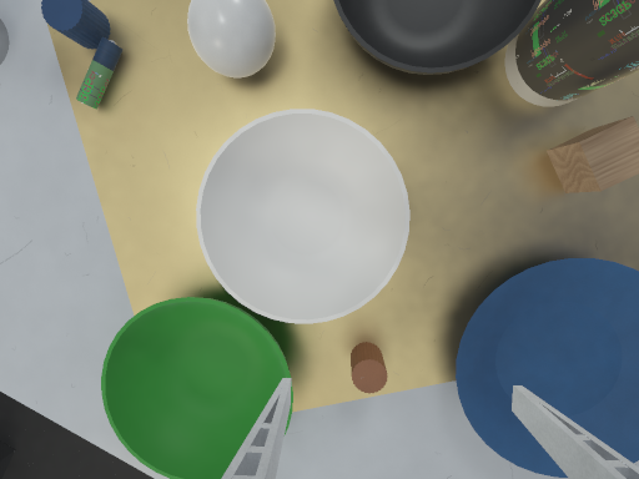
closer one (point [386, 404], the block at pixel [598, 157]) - The block at pixel [598, 157]
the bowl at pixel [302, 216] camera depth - 25.9 cm
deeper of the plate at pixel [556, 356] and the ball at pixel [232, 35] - The plate
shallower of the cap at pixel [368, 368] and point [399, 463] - The cap at pixel [368, 368]
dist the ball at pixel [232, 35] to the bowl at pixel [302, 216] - 12.6 cm
